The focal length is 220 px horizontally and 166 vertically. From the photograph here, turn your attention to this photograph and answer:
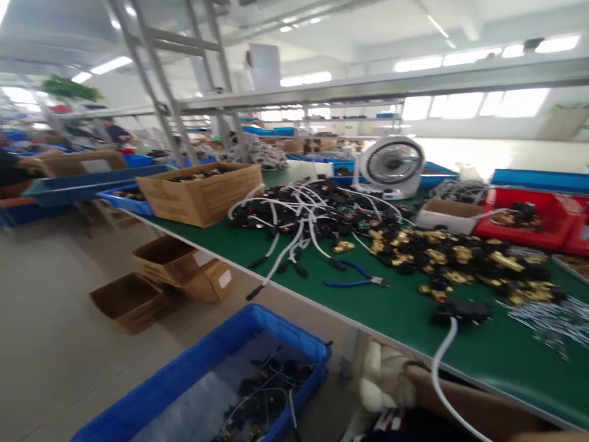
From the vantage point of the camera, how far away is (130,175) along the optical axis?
1326 mm

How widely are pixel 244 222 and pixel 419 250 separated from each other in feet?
1.59

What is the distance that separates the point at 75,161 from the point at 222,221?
1.10 m

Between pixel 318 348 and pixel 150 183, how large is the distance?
0.90 metres

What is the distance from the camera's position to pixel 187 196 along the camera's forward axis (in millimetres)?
647

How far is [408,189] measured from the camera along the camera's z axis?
83.7cm

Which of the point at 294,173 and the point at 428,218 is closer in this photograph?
the point at 428,218

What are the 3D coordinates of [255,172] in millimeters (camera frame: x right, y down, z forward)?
(-135, -233, 837)

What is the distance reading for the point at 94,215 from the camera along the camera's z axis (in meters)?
2.06

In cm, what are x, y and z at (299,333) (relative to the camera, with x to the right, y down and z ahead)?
(2.2, 55.2, 80.8)

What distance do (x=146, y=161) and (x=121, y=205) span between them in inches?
46.34

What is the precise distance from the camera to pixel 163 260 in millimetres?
1090

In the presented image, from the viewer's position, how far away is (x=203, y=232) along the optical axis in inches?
29.75

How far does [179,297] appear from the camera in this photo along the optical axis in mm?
1157

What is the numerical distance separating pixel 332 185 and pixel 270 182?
875mm

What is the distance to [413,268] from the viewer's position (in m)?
0.43

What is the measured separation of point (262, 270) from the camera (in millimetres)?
489

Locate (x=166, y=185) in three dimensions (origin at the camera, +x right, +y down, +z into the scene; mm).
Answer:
(-344, -126, 650)

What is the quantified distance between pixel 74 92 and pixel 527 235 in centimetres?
297.7
